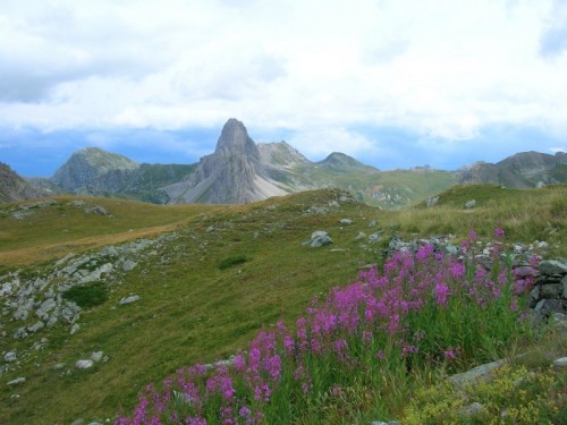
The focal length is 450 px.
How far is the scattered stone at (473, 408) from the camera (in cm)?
594.5
